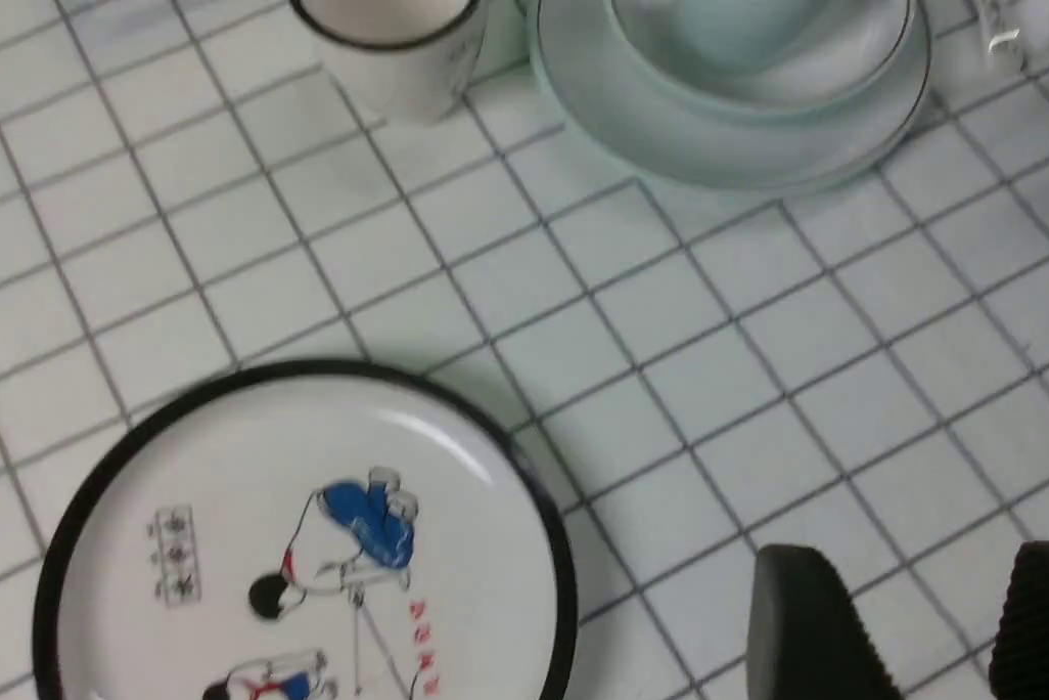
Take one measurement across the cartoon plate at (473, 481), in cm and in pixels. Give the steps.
True span ≈ 18.6 cm
Opposite edges: (50, 547), (569, 547)
Apparent span = 569 - 50 = 519 px
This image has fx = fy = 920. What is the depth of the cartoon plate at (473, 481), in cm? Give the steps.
Depth = focal length · true span / apparent span = 920 · 18.6 / 519 = 33.0 cm
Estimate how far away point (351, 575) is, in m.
0.347
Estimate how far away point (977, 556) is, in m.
0.364
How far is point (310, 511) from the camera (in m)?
0.353
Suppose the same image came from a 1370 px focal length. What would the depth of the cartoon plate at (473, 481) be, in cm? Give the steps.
Depth = focal length · true span / apparent span = 1370 · 18.6 / 519 = 49.1 cm
